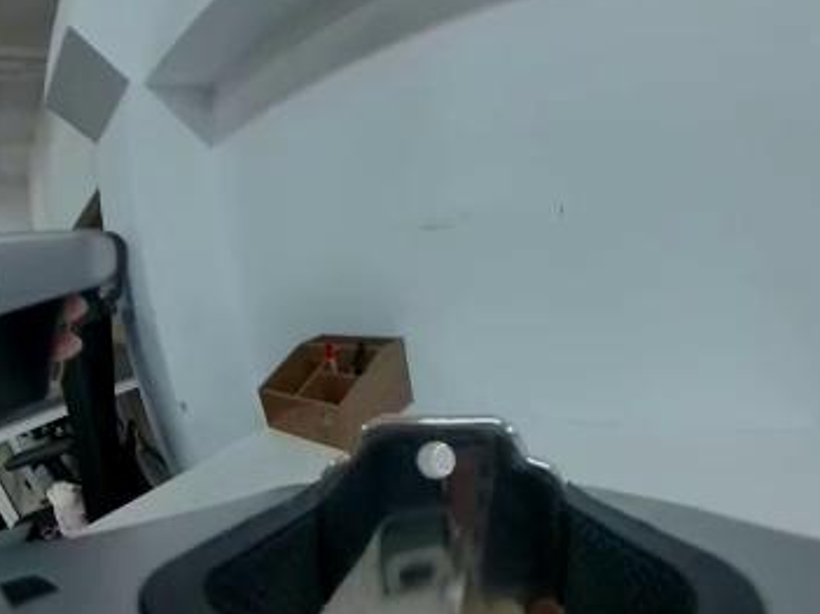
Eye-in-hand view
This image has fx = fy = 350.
So how long's the wooden box?
A) 391 mm B) 158 mm C) 248 mm D) 616 mm
C) 248 mm
How far away does the wooden box sit from the point where this was shot?
A) 469 mm B) 242 mm
A) 469 mm
